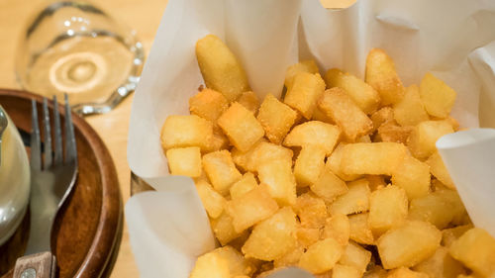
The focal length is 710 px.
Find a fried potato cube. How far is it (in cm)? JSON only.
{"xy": [408, 244], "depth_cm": 31.0}
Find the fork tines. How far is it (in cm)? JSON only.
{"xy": [48, 137], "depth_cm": 39.4}
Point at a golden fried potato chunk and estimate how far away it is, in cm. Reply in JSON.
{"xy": [221, 67], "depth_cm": 35.7}
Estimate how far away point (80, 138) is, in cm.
39.3
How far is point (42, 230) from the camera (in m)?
0.361
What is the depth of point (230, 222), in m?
0.324
